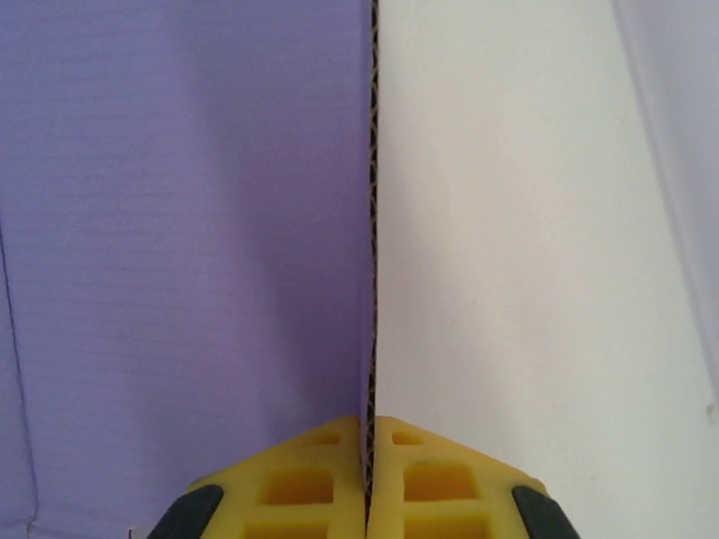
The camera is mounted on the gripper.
> The surface at (665,361) and the surface at (653,107): distance (centimetres)? Leave out the unit.
21.9
> Taking 10 centimetres as the threshold, is the surface at (472,202) beyond it from the camera? Write 1 for yes and 0 for no.
1
> distance from camera to the surface at (657,503) (centimetres)? Leave out the unit.
29.9
